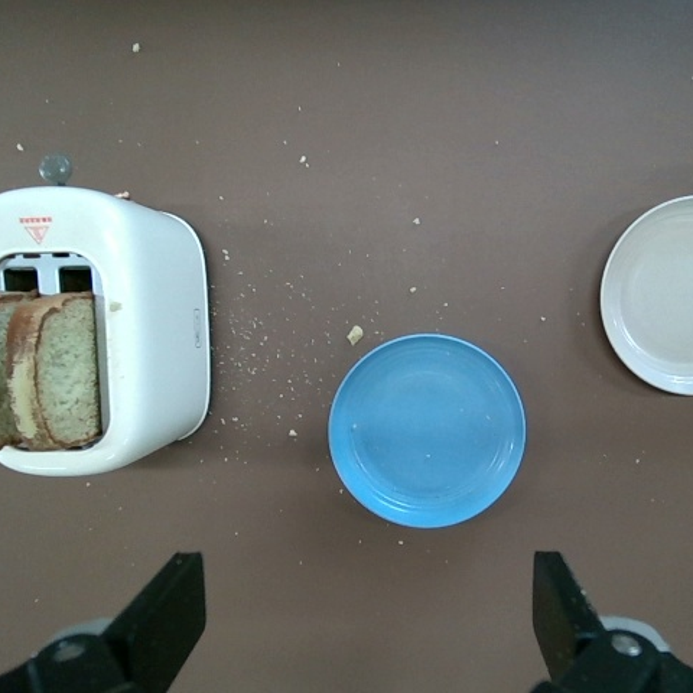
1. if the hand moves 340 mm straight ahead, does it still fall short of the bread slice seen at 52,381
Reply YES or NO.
NO
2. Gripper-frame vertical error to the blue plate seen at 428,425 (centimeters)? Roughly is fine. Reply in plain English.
The TCP, moving up or down in the gripper frame to center on the blue plate seen at 428,425, needs to go 5 cm down.
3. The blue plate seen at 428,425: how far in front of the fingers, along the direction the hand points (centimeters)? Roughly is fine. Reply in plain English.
Along where the gripper points, the separation between its tips and the blue plate seen at 428,425 is 41 cm.
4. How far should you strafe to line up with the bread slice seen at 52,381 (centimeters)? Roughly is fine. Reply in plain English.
The lateral shift required before the jaws line up with the bread slice seen at 52,381 is 23 cm to the left.
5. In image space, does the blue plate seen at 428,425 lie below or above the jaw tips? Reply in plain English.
In the picture, the blue plate seen at 428,425 is above the jaw tips.
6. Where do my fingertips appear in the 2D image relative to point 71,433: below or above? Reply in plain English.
In the 2D image, the fingertips are below point 71,433.
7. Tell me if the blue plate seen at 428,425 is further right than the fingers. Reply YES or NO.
YES
